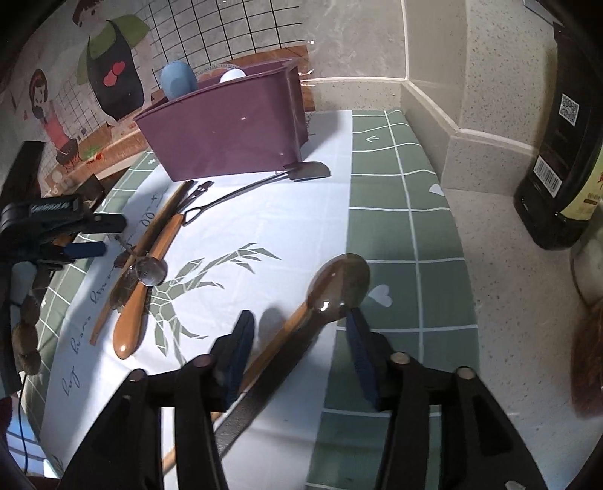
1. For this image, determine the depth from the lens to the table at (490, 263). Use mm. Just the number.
129
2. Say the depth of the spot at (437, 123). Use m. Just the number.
0.162
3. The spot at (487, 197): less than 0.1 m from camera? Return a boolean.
False
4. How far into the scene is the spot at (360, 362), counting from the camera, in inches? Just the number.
3.3
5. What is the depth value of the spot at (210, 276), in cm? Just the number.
16.3
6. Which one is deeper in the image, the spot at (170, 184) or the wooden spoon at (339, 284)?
spot at (170, 184)
